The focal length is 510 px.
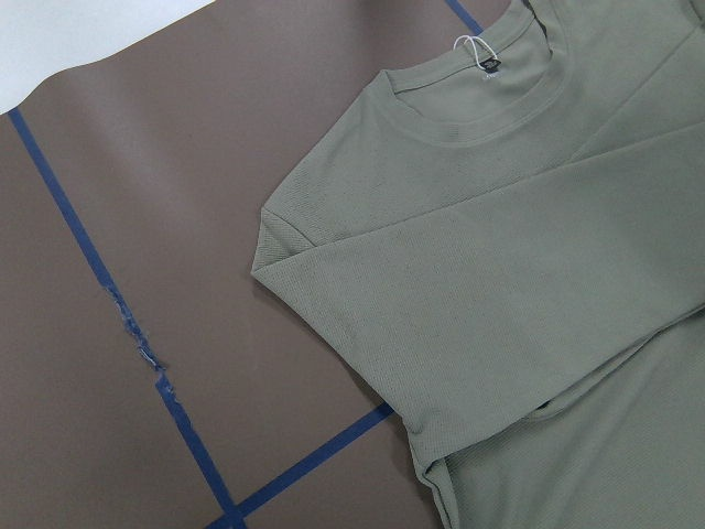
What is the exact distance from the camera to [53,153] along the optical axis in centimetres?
44.5

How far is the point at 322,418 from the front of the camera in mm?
381

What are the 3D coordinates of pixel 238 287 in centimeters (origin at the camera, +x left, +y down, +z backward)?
(9.2, 1.6, -41.0)

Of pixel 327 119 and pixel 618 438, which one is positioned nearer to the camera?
pixel 618 438

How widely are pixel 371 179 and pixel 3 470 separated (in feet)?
1.170

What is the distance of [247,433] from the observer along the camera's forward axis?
37.8 centimetres

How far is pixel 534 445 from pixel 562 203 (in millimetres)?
194

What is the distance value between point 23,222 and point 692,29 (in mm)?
625

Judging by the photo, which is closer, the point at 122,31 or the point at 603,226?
the point at 603,226

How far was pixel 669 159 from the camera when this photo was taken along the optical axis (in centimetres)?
43.5

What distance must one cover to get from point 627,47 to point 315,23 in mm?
290

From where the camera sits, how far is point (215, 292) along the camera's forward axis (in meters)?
0.409

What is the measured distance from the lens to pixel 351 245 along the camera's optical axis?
418mm

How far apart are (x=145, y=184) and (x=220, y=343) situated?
0.154m

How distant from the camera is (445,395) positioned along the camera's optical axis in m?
0.383

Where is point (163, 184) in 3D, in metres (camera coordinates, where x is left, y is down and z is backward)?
(0.161, -0.071, -0.436)

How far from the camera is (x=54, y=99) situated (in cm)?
45.9

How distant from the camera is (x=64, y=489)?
367mm

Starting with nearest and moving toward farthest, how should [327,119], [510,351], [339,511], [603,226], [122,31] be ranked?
[339,511] → [510,351] → [603,226] → [327,119] → [122,31]

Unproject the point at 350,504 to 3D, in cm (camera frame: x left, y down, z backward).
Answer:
(0.2, 16.8, -36.4)

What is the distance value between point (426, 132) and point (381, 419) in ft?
0.800

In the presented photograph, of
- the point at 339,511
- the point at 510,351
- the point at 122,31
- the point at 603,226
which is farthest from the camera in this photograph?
the point at 122,31

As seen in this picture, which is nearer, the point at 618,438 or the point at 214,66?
the point at 618,438
